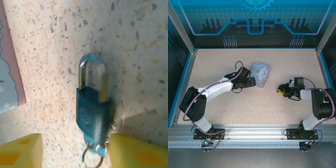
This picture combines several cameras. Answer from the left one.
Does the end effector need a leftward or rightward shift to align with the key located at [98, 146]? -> right
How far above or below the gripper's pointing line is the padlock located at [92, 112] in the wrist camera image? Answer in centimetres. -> 1.7 centimetres up
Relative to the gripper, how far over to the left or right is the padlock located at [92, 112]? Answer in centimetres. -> 0.9 centimetres right
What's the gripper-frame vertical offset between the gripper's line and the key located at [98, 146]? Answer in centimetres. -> 0.4 centimetres down
